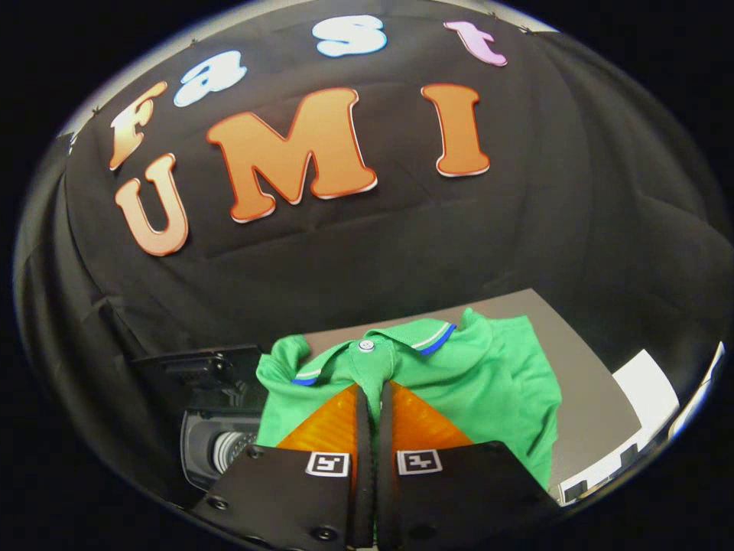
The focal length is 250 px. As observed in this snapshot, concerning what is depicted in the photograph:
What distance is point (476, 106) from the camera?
45.0 centimetres

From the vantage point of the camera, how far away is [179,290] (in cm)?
66.6

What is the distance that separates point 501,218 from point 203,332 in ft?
3.713

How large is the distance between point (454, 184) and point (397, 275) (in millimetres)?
339

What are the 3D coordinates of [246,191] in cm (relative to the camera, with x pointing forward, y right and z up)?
(53.0, -30.2, 24.1)

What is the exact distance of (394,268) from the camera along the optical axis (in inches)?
27.56

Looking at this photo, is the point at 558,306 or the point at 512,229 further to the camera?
the point at 558,306

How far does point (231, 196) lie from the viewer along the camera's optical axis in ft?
1.740

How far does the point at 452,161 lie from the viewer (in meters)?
0.541

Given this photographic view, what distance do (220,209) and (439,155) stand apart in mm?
584

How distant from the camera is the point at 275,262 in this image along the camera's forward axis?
652 mm

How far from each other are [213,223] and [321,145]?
36.7 centimetres

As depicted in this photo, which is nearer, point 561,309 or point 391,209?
point 391,209

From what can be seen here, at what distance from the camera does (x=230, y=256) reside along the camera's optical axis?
62.4cm

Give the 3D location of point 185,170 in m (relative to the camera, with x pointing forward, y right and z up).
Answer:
(0.459, -0.489, 0.325)

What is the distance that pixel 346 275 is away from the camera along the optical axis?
697 millimetres

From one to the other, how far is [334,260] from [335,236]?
0.081 metres

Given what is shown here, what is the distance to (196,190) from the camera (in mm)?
500

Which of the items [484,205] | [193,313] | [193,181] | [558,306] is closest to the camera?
[193,181]

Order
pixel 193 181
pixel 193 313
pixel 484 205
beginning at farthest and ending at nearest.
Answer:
pixel 193 313, pixel 484 205, pixel 193 181

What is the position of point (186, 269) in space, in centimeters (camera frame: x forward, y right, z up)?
(62.8, -57.4, 2.4)

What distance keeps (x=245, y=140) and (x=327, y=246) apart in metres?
0.396
